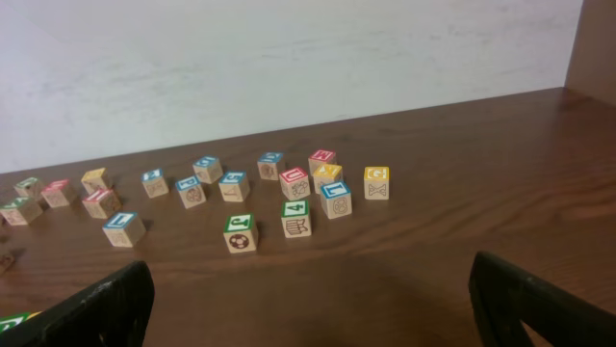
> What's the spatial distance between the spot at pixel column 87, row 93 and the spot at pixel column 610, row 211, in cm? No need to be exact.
Looks like 77 centimeters.
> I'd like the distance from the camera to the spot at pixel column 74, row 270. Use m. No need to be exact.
Estimated at 0.36 meters.
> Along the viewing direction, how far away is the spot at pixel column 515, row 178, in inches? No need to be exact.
I'd say 16 inches.
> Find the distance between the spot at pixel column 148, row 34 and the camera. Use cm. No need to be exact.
It's 52 centimeters away.
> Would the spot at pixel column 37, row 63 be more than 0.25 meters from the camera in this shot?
yes
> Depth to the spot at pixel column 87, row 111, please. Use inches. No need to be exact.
Estimated at 23 inches.
